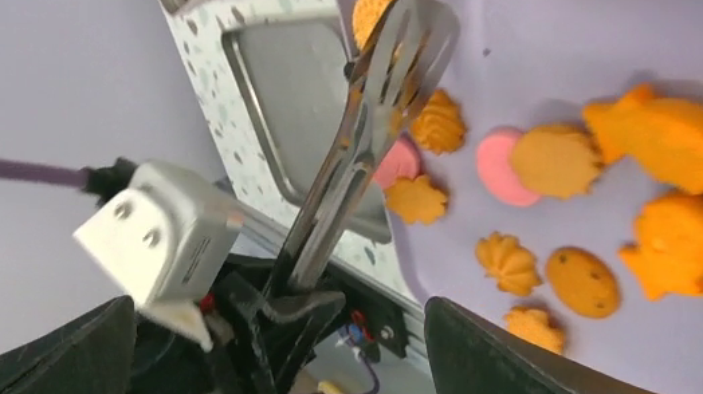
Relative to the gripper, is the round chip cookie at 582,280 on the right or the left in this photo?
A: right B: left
A
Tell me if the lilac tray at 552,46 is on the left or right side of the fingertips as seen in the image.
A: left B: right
B
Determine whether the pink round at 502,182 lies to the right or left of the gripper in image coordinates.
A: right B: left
A
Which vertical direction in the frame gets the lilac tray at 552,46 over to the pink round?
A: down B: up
A
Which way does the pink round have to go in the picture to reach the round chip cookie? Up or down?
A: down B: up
A
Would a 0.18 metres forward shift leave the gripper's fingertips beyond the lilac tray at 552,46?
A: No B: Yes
B
